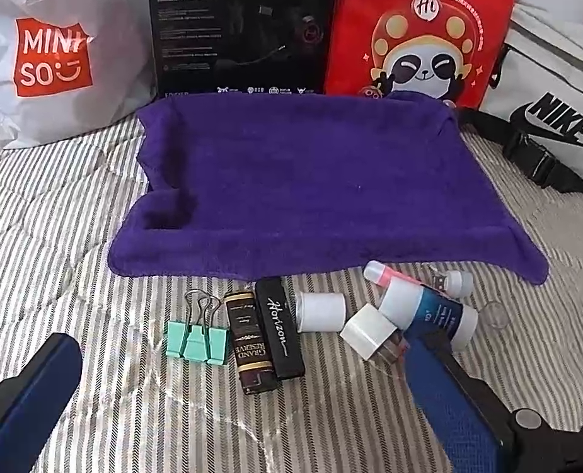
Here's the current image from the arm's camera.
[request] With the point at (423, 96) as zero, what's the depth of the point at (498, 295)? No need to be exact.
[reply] -12 cm
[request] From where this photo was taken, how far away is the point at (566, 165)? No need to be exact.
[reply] 42 cm
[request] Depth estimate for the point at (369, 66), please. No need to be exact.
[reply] 43 cm
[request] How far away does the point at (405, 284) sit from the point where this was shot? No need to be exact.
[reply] 27 cm
